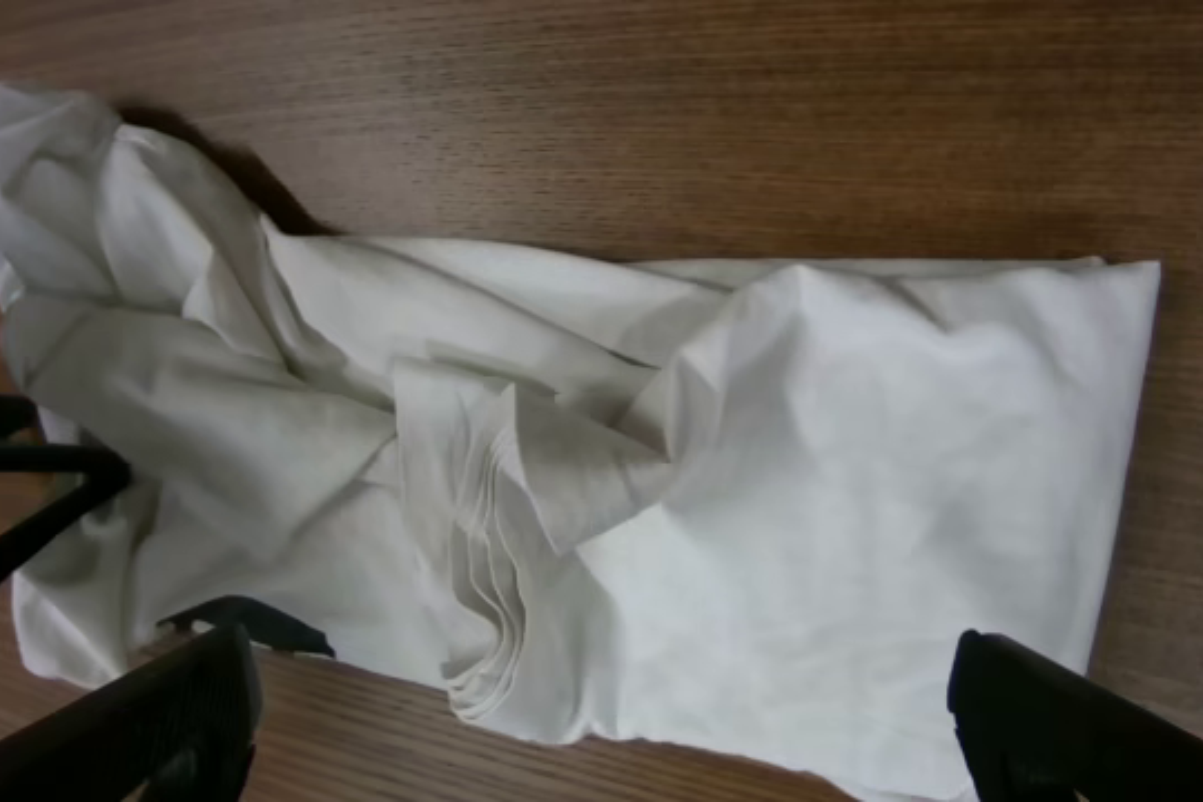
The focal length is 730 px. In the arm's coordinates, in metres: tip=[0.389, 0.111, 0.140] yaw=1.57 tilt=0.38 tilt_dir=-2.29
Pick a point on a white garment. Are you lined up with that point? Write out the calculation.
White garment: pixel (767, 468)
Spot straight below the gripper: (745, 445)
Offset right in the image: about 0.006 m
Offset up in the image: about -0.007 m
Image right, in the arm's axes = (cos(yaw), sin(yaw)) = (cos(1.57), sin(1.57)) = (0.001, 1.000)
Image up, in the arm's axes = (-sin(yaw), cos(yaw)) = (-1.000, 0.001)
Move = offset right * image right + offset up * image up = 0.006 * (0.001, 1.000) + (-0.007) * (-1.000, 0.001) = (0.007, 0.006) m
New position = tip + move = (0.389, 0.111) + (0.007, 0.006) = (0.396, 0.117) m
Distance to move = sqrt(0.007^2 + 0.006^2) = 0.009 m
Lined up (within 0.02 m)? 0.009 < 0.02, so yes
